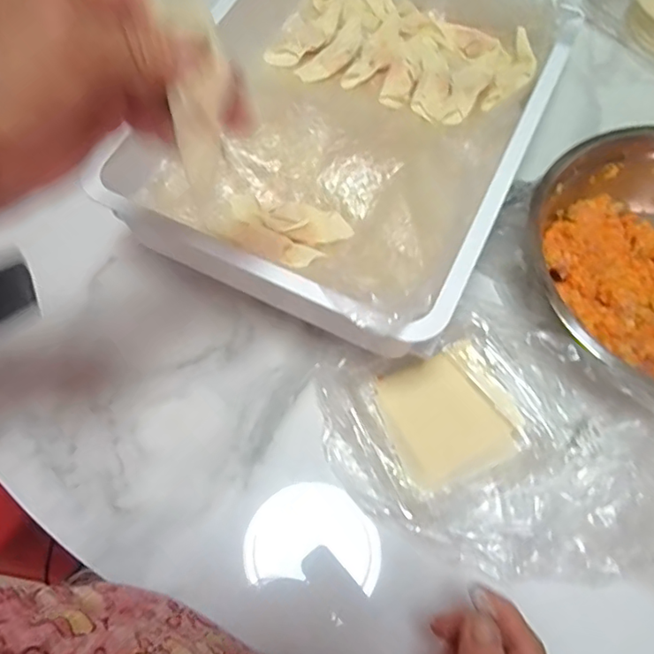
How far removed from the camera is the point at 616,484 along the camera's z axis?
390 millimetres

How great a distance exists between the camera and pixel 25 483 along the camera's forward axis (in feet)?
1.326

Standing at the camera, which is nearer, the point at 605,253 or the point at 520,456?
the point at 520,456

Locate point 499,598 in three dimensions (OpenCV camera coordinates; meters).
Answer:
(0.097, 0.154, 0.308)

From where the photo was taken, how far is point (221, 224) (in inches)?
17.15

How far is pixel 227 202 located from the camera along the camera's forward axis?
44.5cm

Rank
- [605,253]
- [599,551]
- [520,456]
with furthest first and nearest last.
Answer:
[605,253]
[520,456]
[599,551]

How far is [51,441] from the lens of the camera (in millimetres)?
419

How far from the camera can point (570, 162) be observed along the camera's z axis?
17.43 inches

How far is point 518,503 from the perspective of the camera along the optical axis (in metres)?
0.397

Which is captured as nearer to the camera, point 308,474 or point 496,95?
point 308,474

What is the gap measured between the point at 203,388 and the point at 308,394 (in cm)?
8.6

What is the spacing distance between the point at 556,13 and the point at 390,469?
16.35 inches

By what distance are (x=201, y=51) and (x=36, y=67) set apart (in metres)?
0.063

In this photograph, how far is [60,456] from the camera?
0.415m

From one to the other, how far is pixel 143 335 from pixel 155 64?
28.0 centimetres

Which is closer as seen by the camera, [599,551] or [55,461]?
[599,551]

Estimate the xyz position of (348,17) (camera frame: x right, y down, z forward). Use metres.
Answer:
(0.019, -0.297, 0.522)

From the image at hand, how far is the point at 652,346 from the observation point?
16.90 inches

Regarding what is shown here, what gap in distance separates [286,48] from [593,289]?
13.89 inches

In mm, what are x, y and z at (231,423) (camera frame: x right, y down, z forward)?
(-77, 77, 423)

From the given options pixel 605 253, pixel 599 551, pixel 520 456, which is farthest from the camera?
pixel 605 253

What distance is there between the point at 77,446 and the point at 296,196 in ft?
0.874
